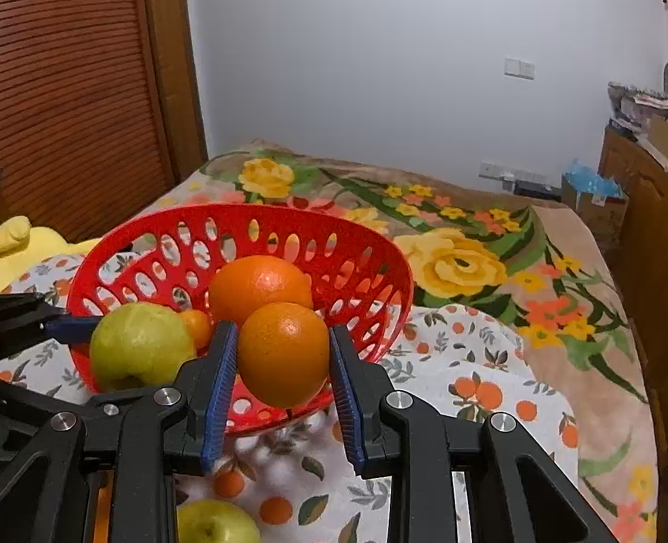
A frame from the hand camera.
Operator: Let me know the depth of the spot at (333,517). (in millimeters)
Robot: 186
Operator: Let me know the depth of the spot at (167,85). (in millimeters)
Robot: 1706
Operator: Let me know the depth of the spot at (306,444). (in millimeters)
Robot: 230
